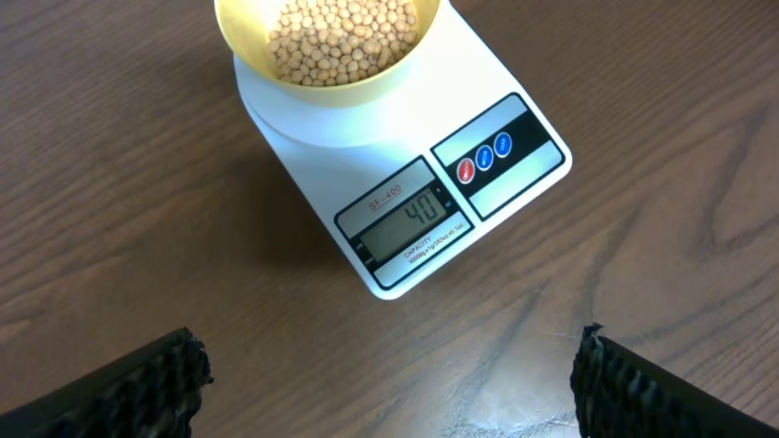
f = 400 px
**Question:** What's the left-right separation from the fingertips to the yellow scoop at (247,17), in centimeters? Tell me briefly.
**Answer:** Maybe 7.8 cm to the left.

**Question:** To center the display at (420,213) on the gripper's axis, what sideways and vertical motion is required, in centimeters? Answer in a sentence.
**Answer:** The gripper should go 1.7 cm to the right and 3.0 cm down.

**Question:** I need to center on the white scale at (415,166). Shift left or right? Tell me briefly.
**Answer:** Looks like right.

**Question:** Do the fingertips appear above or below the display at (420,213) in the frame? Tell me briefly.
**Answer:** The fingertips appear below the display at (420,213) in the frame.

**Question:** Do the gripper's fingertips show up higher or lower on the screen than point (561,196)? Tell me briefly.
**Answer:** In the photo, the gripper's fingertips appear lower than point (561,196).

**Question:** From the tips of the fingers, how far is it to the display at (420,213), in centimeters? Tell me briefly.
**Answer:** About 15.1 cm.

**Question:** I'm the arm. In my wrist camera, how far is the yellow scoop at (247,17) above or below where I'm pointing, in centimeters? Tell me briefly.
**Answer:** About 7.7 cm up.

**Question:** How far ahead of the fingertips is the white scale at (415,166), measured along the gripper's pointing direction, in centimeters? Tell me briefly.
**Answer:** The white scale at (415,166): 16.2 cm.

